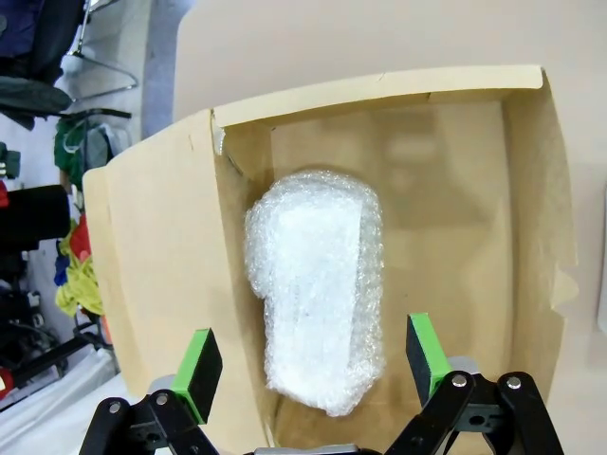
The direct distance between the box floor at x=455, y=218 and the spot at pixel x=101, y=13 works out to 1.992 m.
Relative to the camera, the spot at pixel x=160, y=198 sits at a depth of 0.211 m.
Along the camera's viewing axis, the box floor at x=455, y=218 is 0.234 m out.
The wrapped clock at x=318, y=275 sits 0.180 m from the camera.
